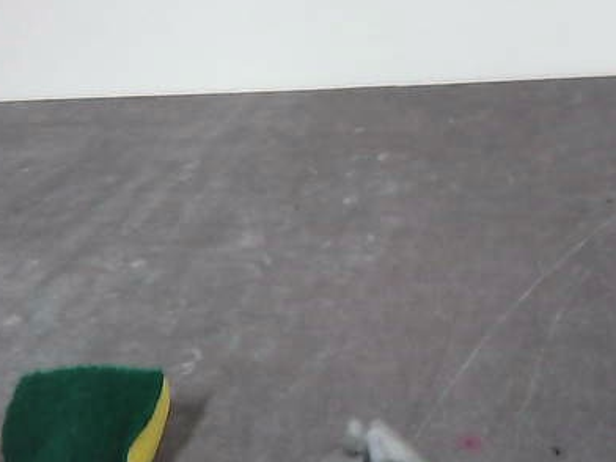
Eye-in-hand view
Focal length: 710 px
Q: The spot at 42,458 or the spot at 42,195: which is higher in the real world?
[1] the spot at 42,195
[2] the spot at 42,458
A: 2
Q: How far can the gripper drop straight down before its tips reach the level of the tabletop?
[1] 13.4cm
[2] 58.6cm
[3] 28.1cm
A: 1
